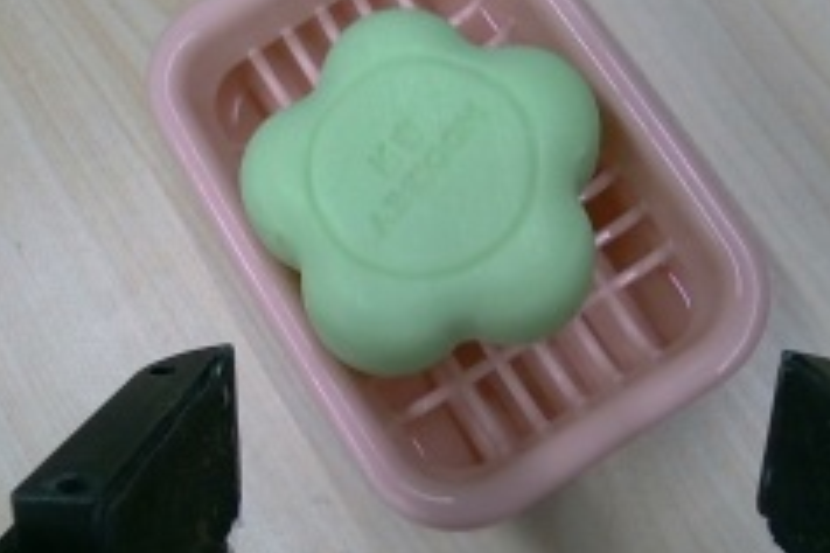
To reach the pink slatted soap dish located at (691, 351), the green flower-shaped soap would have to move horizontally in the image, toward the right.
The vertical direction in the picture that takes the pink slatted soap dish located at (691, 351) to the green flower-shaped soap is up.
